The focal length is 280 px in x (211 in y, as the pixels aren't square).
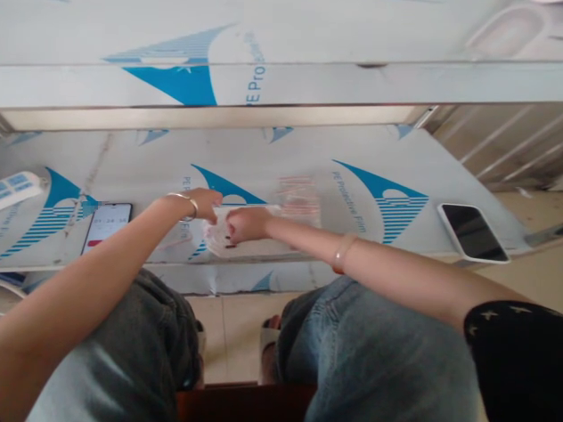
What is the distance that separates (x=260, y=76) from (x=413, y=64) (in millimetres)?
85

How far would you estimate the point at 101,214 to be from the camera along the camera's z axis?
523 mm

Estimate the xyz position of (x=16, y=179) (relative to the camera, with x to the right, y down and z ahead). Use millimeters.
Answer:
(-563, -81, 499)

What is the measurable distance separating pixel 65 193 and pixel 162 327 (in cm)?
44.6

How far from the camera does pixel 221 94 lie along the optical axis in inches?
6.07

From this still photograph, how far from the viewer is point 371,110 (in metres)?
0.839

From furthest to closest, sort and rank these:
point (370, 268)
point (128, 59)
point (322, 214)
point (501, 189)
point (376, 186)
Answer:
point (501, 189) > point (376, 186) > point (322, 214) > point (370, 268) > point (128, 59)

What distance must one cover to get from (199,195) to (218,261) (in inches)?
7.50

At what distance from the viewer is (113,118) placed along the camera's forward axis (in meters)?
0.648

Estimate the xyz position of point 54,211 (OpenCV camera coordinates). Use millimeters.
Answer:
(-466, 8, 512)

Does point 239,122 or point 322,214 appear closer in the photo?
point 322,214

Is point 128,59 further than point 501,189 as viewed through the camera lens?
No

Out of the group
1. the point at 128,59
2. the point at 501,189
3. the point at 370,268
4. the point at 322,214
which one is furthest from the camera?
the point at 501,189

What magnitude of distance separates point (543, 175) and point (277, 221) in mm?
1612

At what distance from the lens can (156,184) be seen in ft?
1.966

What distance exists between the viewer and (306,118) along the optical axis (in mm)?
790

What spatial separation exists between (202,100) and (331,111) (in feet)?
2.371

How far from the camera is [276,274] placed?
981mm

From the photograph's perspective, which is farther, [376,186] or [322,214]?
[376,186]

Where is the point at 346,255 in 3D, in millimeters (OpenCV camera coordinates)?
(64, 60, 344)

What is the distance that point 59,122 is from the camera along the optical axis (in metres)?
0.613

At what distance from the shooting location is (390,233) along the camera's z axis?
623 mm

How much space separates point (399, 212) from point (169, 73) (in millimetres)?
612
